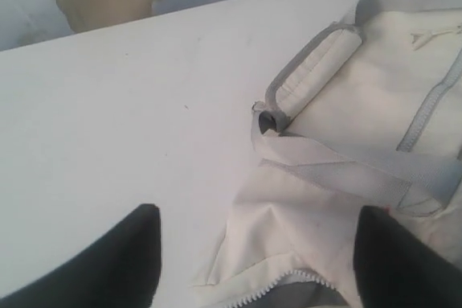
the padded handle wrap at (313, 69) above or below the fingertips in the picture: above
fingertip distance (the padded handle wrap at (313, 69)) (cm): 29.1
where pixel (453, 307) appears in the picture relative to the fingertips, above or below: below
